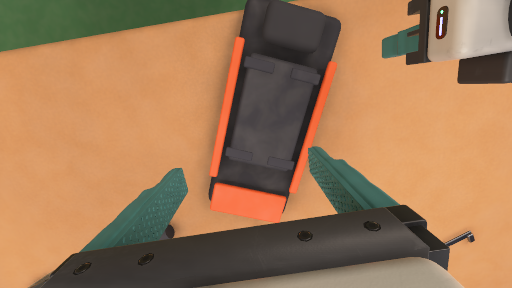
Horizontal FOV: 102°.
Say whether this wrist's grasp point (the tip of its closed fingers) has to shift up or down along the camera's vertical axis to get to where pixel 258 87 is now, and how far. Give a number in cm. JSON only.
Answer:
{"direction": "up", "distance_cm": 10.7}

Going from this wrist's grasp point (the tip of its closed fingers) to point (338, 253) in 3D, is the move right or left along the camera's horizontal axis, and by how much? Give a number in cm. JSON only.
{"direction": "right", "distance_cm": 3.1}

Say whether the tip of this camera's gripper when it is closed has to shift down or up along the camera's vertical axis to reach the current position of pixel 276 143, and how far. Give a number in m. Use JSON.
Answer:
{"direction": "up", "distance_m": 0.024}

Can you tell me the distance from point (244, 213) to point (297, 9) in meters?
0.328

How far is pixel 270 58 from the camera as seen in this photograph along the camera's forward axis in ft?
0.986

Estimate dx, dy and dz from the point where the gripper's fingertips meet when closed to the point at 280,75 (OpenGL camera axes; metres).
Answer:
(0.044, 0.124, -0.121)

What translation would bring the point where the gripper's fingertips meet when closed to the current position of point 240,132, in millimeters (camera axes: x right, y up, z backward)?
(-16, 41, -143)

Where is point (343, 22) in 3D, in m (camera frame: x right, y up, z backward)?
(0.140, 0.194, -0.331)

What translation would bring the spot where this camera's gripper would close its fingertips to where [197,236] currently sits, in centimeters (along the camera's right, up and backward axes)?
(-1.2, -0.9, 11.2)

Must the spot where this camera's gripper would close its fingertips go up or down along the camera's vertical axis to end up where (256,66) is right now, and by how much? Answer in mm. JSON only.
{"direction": "up", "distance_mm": 135}

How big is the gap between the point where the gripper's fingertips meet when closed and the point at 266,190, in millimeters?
202

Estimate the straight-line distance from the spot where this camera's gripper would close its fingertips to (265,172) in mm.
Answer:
185

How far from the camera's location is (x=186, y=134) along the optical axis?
37.6cm

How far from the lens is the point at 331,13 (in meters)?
0.327

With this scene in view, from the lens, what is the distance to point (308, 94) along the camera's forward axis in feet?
1.030

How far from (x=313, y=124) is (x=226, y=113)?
0.449 feet

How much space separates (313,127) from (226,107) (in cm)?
13.9

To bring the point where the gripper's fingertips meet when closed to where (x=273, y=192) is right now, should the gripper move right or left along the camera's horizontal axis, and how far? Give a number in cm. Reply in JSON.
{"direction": "right", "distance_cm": 4.0}

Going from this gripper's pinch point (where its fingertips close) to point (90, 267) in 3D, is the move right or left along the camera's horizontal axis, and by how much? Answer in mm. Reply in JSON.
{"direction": "left", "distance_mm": 44}

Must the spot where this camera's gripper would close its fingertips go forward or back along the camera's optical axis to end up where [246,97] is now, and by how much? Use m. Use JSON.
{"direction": "forward", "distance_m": 0.129}
